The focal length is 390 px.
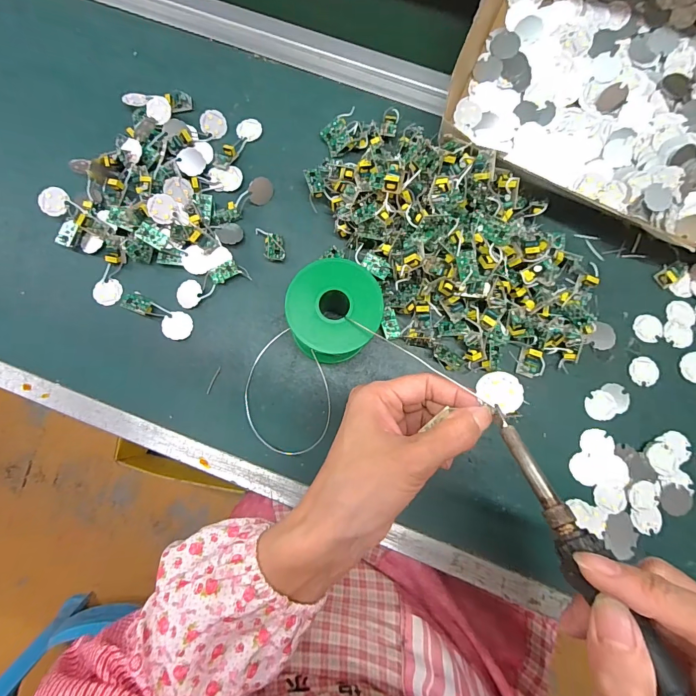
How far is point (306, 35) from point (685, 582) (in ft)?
1.70

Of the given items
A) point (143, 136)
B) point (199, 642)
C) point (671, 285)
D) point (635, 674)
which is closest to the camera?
point (635, 674)

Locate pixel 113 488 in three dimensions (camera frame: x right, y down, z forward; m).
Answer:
(-0.628, 0.366, 1.011)

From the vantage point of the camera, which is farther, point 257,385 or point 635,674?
point 257,385

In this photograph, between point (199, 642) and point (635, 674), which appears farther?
point (199, 642)

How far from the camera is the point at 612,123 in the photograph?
34.6 centimetres

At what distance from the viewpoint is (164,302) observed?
1.073 feet

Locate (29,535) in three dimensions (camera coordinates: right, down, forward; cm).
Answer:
(-85.2, 49.2, 100.8)

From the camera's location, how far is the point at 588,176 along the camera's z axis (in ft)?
1.15

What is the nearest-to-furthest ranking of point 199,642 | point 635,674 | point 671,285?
1. point 635,674
2. point 199,642
3. point 671,285

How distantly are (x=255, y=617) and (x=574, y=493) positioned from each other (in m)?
0.26

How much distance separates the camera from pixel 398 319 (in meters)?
0.35

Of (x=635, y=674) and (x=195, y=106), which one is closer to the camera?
(x=635, y=674)

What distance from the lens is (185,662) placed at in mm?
222

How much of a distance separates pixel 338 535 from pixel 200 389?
0.595ft

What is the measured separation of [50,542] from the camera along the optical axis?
3.334 ft

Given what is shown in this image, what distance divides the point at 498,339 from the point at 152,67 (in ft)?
1.41

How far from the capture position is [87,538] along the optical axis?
3.367 ft

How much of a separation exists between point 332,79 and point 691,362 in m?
0.42

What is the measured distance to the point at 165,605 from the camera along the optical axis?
232 millimetres

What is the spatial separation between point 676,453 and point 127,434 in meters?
0.46

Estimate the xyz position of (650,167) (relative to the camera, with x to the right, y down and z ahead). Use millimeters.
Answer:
(260, -159, 343)

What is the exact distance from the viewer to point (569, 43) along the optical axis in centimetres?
33.5
